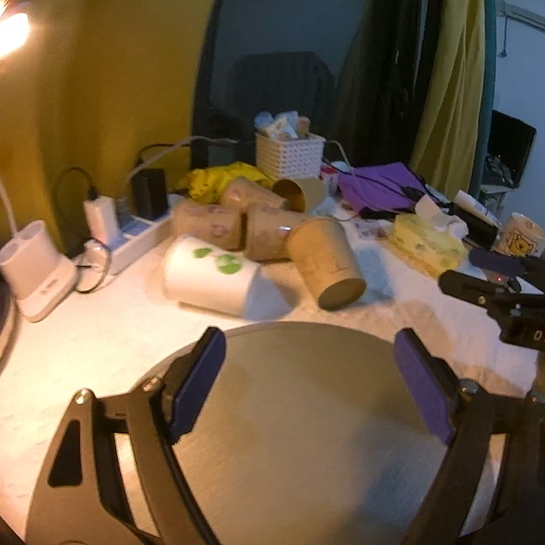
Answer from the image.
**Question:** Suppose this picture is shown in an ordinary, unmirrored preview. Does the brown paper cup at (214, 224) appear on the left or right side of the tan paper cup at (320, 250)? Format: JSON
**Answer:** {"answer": "left"}

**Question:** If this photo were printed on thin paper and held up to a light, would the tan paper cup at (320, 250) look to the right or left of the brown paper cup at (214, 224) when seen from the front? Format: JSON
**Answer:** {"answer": "right"}

